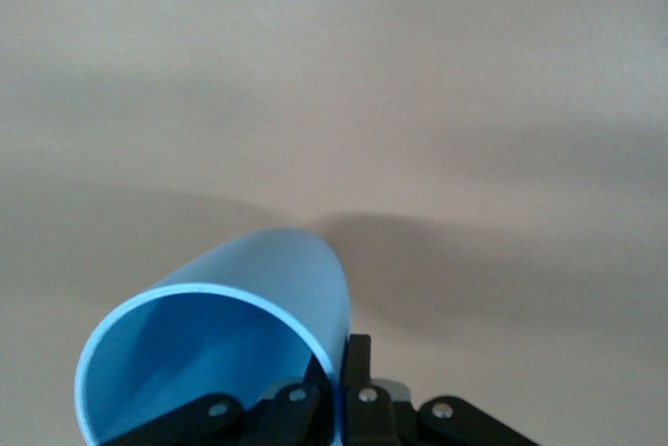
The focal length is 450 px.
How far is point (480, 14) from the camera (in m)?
0.23
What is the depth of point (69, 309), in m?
0.30
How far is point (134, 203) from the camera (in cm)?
27.4
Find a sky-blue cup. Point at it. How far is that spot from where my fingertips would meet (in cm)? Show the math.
Where the fingertips would meet: pixel (346, 362), depth ≈ 16.4 cm
Sky-blue cup: pixel (234, 323), depth ≈ 21.0 cm
Forward = object depth - fingertip depth = 21.0 - 16.4 = 4.6 cm
Right of the fingertips ≈ -5.5 cm
Down from the fingertips ≈ -0.1 cm
Distance = sqrt(forward^2 + right^2 + down^2) = sqrt(4.6^2 + (-5.5)^2 + (-0.1)^2) = 7.2 cm
